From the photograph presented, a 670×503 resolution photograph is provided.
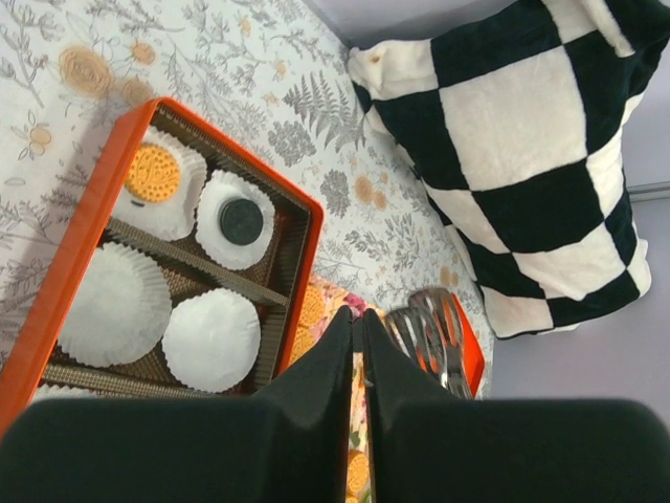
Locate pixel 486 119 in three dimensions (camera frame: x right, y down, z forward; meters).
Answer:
(0.191, -0.165, 0.555)

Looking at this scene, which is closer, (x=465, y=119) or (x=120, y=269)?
(x=120, y=269)

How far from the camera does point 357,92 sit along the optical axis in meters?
0.634

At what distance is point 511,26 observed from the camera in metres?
0.519

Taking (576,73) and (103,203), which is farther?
(576,73)

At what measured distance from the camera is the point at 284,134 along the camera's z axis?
20.63 inches

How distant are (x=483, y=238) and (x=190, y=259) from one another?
489 millimetres

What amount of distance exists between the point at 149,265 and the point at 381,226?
1.191 feet

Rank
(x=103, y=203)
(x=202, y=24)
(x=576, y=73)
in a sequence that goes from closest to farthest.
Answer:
(x=103, y=203), (x=202, y=24), (x=576, y=73)

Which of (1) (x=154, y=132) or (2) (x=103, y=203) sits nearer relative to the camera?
(2) (x=103, y=203)

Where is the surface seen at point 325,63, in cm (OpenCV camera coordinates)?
(-1.2, -24.4, 58.7)

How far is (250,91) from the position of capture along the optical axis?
1.612 ft

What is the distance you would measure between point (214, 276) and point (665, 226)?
906 mm

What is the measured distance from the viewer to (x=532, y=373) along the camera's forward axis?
93.4 cm

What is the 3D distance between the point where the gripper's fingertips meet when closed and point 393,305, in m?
0.529

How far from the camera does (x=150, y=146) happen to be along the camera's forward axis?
1.255 ft

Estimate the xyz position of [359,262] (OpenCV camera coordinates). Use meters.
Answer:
(0.034, 0.015, 0.613)

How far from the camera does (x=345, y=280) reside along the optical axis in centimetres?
58.8

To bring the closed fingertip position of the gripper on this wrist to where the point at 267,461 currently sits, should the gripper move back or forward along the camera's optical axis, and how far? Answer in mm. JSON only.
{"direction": "back", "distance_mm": 118}

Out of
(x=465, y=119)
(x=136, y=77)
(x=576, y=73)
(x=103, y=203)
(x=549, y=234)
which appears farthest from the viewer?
(x=549, y=234)

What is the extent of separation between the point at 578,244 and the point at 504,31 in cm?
33.6

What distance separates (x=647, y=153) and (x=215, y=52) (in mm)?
782

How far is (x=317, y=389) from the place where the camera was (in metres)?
0.081

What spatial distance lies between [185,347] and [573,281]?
620 mm

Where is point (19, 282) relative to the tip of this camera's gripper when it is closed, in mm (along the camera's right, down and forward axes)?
(-226, 1, 175)

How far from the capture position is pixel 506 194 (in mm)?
611

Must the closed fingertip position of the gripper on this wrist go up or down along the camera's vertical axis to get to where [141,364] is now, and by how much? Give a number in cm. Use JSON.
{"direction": "down", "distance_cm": 7.1}
